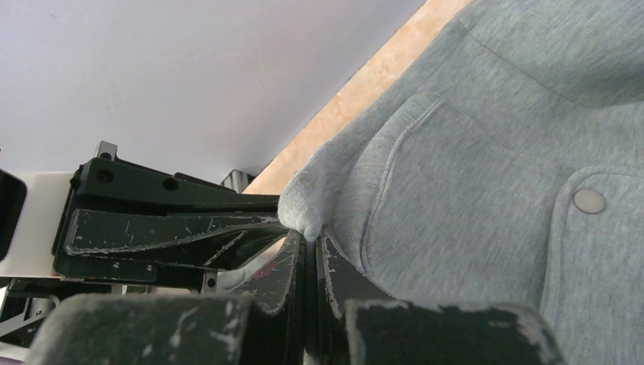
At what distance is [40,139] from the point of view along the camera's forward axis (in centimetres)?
49.1

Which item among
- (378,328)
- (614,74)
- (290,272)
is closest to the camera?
(378,328)

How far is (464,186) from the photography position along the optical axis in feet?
0.694

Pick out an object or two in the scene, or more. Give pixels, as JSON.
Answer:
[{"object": "jacket", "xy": [307, 209]}]

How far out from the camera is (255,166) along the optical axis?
2.184 feet

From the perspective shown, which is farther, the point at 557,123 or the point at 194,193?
the point at 557,123

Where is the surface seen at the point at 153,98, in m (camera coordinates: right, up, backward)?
(-0.253, 0.129, -0.487)

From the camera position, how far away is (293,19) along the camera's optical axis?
0.447 m

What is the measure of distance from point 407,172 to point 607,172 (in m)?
0.119

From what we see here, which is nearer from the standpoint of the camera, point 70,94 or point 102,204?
point 102,204

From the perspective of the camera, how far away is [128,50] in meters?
0.423

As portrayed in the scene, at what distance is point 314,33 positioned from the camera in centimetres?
47.0

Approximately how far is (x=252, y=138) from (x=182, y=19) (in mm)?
235

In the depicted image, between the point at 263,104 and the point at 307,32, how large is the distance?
0.141 meters

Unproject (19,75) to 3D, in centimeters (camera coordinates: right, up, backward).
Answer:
(-38.6, 13.9, -41.3)

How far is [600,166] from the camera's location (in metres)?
0.198

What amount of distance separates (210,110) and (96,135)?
0.182 metres

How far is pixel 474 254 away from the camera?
7.69 inches
